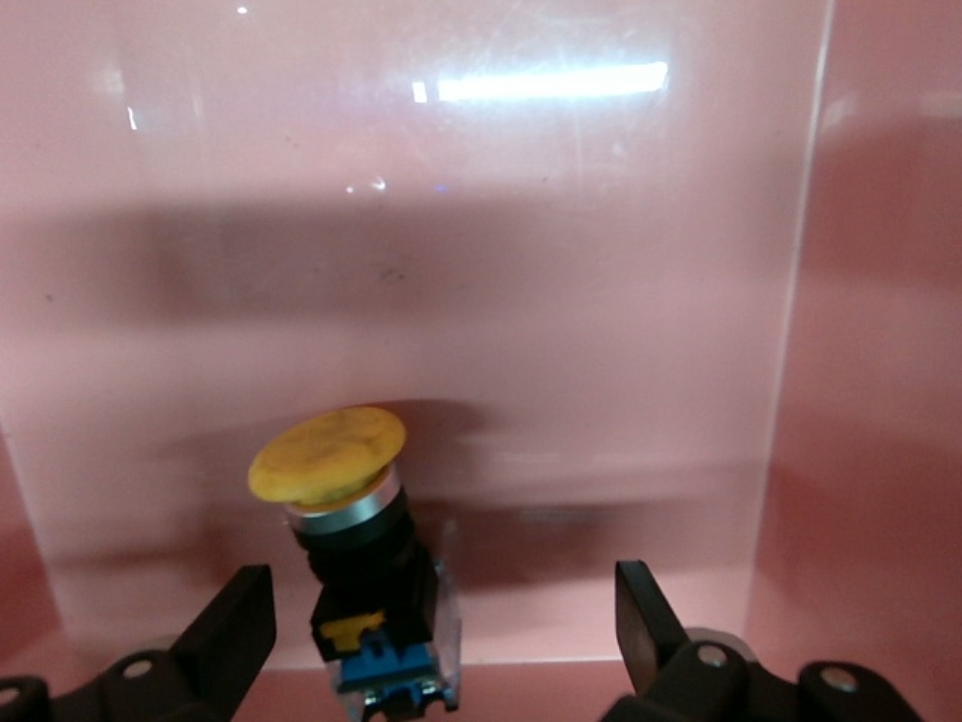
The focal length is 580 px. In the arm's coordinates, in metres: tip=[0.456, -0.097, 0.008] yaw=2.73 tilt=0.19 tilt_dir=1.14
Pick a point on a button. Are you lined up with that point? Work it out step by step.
Button: pixel (361, 557)
Spot straight below the gripper: (446, 575)
Error right in the picture ≈ -0.019 m
Error up in the picture ≈ 0.019 m
Picture right, in the arm's axes = (cos(yaw), sin(yaw)) = (cos(2.73), sin(2.73)) = (-0.916, 0.400)
Picture up, in the arm's axes = (-sin(yaw), cos(yaw)) = (-0.400, -0.916)
Move = error right * picture right + error up * picture up = -0.019 * (-0.916, 0.400) + 0.019 * (-0.400, -0.916) = (0.010, -0.025) m
Target = tip + move = (0.456, -0.097) + (0.010, -0.025) = (0.466, -0.122) m
Length of the move = sqrt(0.010^2 + (-0.025)^2) = 0.027 m
Lined up (within 0.02 m)? 0.027 >= 0.02, so no
